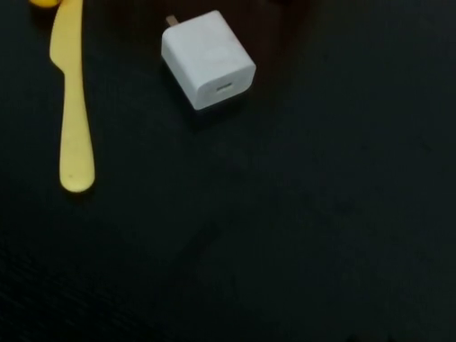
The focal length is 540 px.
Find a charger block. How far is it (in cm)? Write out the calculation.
Pixel: (210, 66)
Edge pixels: (184, 21), (230, 96)
Apparent span = √((230 - 184)² + (96 - 21)²) = 88 px
Physical span ≈ 6.0 cm
Distance from the camera = focal length · physical span / apparent span = 540 · 6.0 / 88 = 36.8 cm
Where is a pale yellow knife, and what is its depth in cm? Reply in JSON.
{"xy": [76, 158], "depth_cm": 35.9}
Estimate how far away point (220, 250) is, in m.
0.342
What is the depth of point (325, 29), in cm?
41.6
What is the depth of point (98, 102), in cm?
37.9
